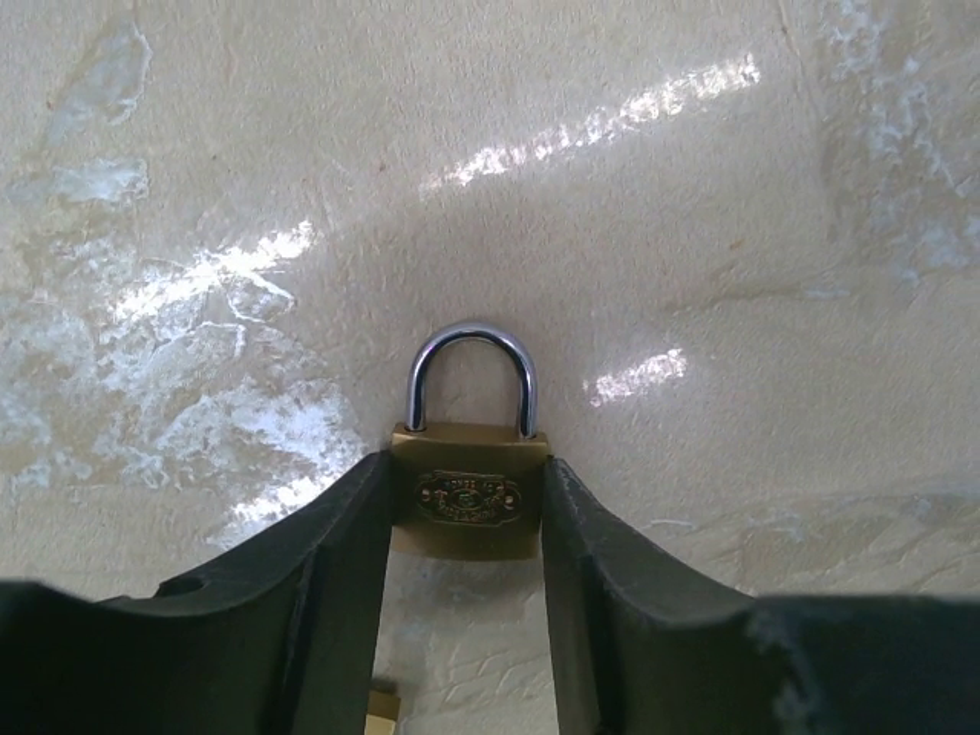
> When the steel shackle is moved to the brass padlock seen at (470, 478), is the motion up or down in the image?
down
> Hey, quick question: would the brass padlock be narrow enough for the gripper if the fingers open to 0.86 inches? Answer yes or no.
no
